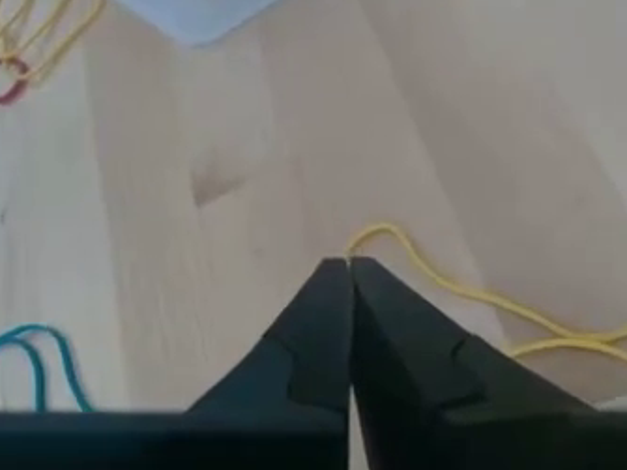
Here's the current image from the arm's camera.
### Point (x=502, y=437) and point (x=218, y=332): which of them is farther from the lens? Tell me briefly.
Point (x=218, y=332), by depth.

### Point (x=403, y=87) and point (x=102, y=19): which of them is farther from the lens? Tell me briefly.
Point (x=102, y=19), by depth.

### Point (x=491, y=208) and point (x=145, y=122): which of them is farther from the lens? Tell me briefly.
Point (x=145, y=122), by depth.

### Please determine how far apart point (x=102, y=19) and point (x=403, y=87) are. Tell me briefly.
Roughly 17.6 cm.

### Is distance camera to point (x=369, y=283) smaller than 21 cm? Write 1 for yes and 0 for no.
1

